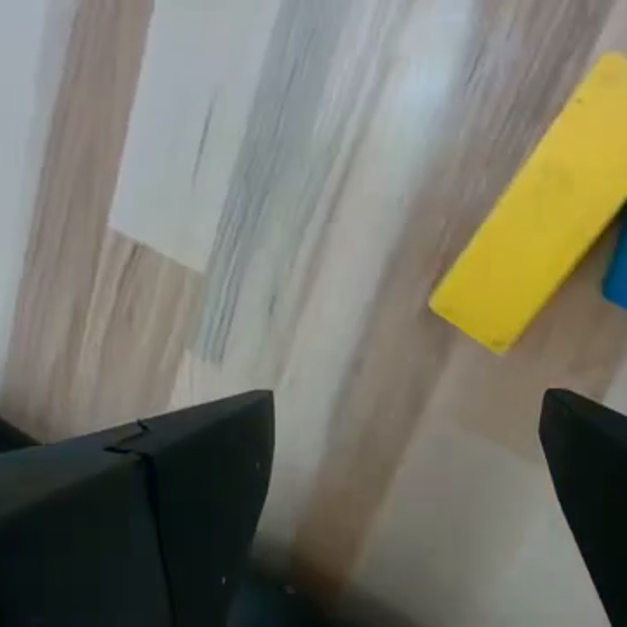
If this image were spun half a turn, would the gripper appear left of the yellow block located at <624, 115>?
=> No.
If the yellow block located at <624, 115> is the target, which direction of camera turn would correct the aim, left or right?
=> Right.
